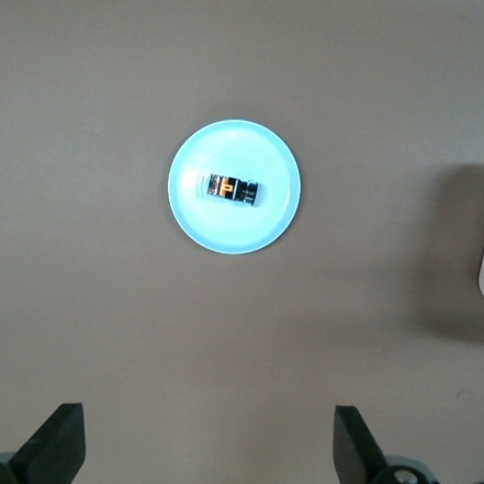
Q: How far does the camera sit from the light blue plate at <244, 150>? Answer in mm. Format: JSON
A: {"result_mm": 600}
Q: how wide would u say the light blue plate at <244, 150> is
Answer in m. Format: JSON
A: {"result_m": 0.186}
